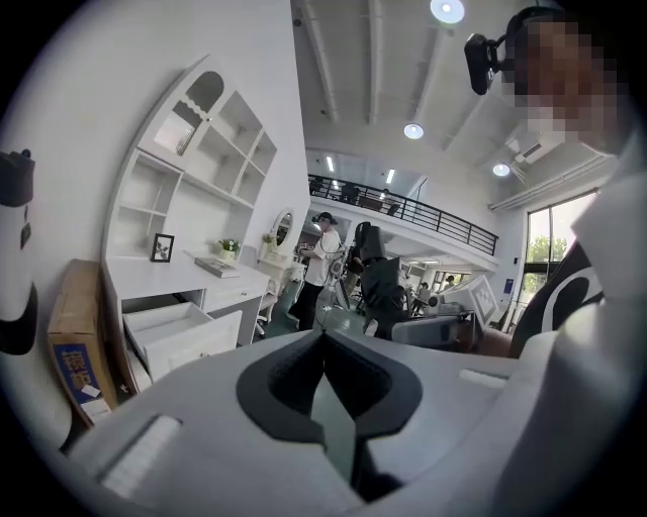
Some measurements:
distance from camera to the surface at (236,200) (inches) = 42.5
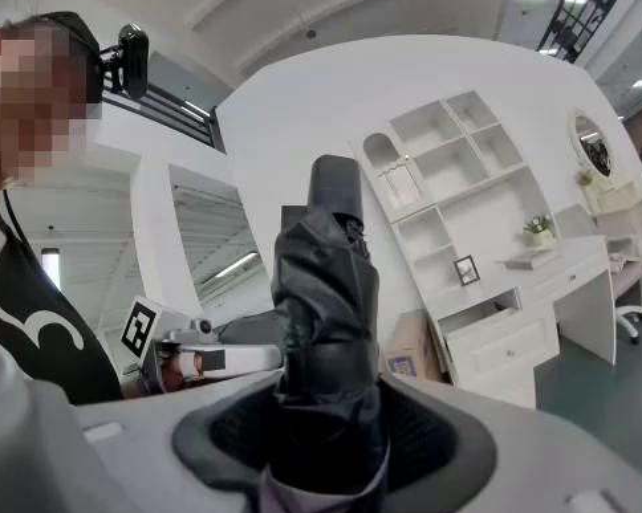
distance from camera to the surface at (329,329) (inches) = 3.4
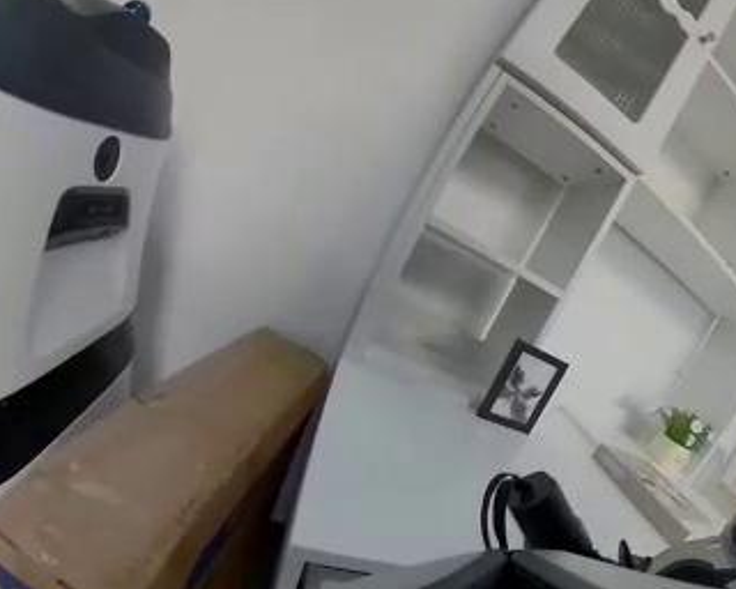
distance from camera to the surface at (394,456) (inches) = 14.1
